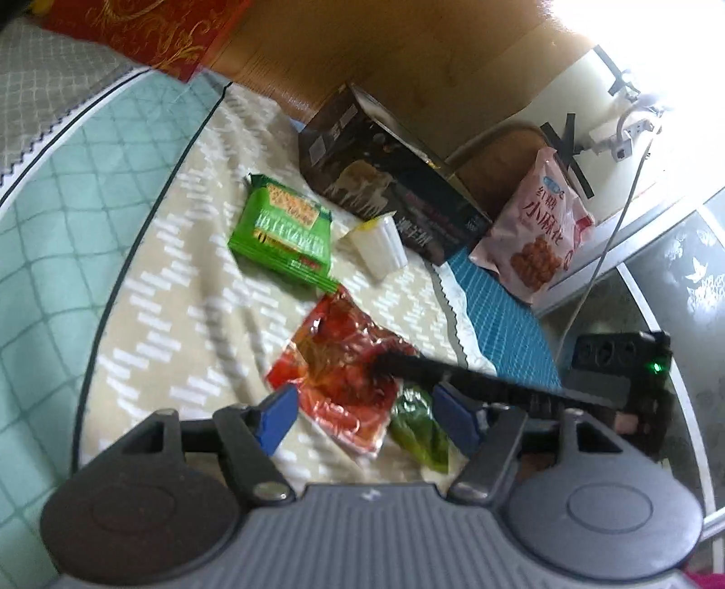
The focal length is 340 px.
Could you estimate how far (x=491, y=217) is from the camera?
0.568 m

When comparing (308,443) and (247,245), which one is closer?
(308,443)

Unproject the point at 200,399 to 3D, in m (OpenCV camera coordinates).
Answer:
(-0.073, 0.038, 0.126)

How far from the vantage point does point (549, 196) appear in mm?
473

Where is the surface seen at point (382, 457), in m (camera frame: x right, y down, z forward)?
(0.006, 0.084, 0.180)

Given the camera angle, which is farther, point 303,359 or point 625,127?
point 625,127

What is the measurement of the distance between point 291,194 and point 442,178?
15.7 centimetres

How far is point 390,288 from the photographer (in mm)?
287

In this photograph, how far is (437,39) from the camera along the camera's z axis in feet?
1.028

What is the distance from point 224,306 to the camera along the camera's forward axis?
0.504ft

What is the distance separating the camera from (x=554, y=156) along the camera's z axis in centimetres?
46.8

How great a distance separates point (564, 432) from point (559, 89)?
1.782ft

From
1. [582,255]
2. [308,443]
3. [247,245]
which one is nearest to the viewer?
[308,443]

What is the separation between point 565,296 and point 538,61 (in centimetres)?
55.8

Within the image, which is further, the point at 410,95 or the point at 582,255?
the point at 582,255

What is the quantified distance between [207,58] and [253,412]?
0.355 metres

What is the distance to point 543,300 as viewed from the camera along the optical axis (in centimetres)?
76.2

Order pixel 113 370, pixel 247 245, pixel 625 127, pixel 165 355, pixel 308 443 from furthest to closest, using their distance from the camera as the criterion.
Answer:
pixel 625 127 > pixel 247 245 > pixel 308 443 > pixel 165 355 > pixel 113 370

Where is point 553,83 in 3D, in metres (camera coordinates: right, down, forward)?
(0.279, -0.349, 0.371)

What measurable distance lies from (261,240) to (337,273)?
0.076 metres

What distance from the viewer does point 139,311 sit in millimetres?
124

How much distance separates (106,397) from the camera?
9.7 cm

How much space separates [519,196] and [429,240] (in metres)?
0.241
